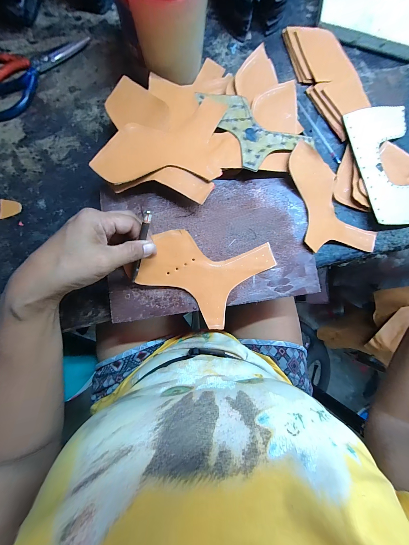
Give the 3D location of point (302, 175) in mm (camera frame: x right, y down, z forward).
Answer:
(141, -139, 302)

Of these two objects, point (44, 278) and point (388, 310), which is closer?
point (44, 278)

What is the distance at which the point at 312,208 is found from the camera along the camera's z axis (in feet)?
1.017

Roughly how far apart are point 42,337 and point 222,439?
0.621 ft

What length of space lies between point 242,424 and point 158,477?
68 mm

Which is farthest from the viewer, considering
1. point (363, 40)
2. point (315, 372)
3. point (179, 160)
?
point (315, 372)

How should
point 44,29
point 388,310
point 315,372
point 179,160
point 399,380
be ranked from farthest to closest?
point 315,372, point 388,310, point 44,29, point 399,380, point 179,160

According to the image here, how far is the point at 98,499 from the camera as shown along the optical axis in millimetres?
135

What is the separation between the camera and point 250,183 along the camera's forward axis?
30.4cm

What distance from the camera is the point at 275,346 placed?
1.182ft

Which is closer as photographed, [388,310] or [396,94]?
[396,94]

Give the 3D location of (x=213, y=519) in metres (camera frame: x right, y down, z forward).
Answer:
(0.005, 0.153, 0.131)

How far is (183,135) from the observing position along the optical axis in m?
0.280

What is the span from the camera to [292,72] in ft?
1.174

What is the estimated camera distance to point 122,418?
6.91 inches

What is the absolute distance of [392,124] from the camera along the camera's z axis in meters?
0.355

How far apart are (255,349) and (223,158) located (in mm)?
304

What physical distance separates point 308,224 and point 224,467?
29.1cm

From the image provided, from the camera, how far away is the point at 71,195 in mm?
302

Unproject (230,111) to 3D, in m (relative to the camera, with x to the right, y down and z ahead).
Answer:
(0.038, -0.231, 0.303)

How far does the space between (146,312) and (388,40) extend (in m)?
0.595

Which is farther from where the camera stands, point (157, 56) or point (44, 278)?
point (157, 56)

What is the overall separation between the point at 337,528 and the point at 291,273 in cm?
23.1
